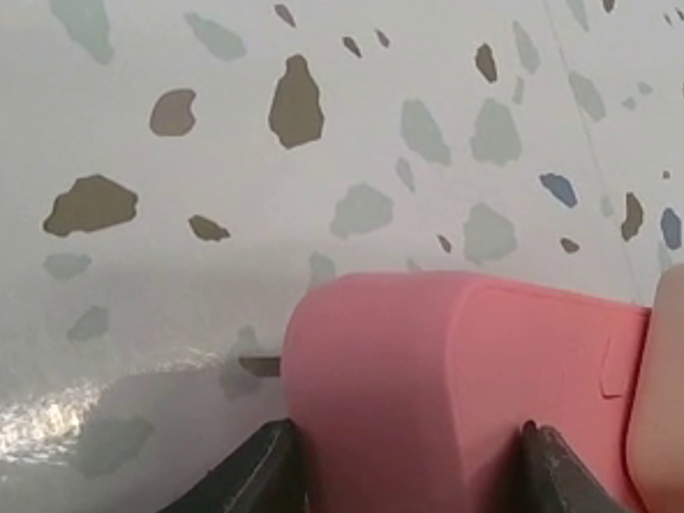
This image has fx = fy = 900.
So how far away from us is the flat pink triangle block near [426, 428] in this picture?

129 mm

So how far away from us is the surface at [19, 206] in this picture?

170 mm

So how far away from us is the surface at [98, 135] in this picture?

183 mm

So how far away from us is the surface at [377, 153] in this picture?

226 mm

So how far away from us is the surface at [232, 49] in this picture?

209 mm

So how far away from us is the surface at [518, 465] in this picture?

142 mm

